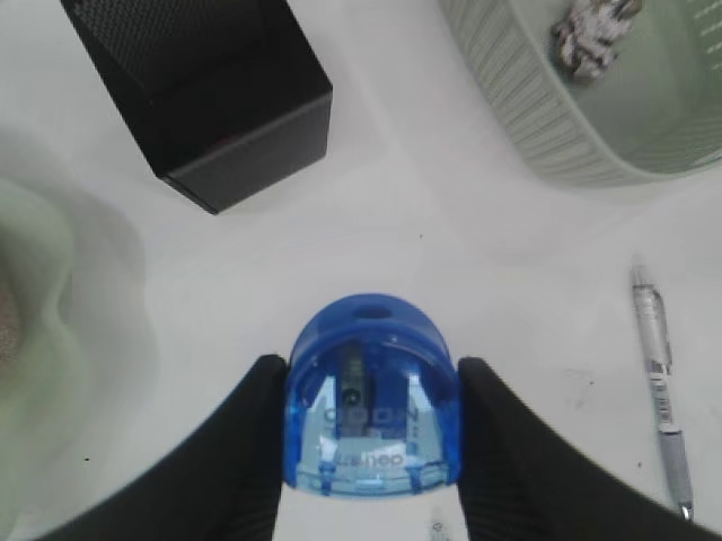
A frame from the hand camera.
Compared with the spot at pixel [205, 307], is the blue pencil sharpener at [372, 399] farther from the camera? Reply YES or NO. NO
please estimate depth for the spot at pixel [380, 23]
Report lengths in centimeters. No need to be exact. 31
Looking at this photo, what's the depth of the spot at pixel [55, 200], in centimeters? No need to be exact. 30
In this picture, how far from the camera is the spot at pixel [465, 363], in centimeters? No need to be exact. 11
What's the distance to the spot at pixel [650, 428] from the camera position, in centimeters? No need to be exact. 32
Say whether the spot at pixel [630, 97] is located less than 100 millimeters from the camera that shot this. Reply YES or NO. NO
